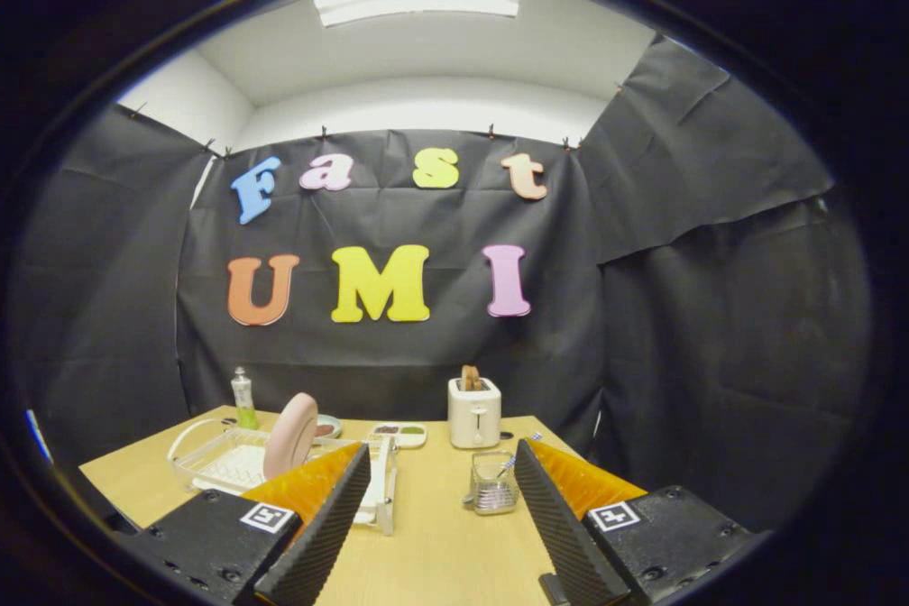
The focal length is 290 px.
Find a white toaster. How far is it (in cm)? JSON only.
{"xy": [474, 412], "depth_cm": 65.8}
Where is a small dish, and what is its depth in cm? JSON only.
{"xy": [327, 425], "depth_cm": 76.9}
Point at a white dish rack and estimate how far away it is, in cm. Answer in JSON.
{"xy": [220, 461], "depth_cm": 42.4}
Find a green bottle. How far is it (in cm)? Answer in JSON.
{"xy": [244, 399], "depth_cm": 66.7}
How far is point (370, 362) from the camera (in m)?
0.968
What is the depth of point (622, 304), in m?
0.923
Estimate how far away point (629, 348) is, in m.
0.882
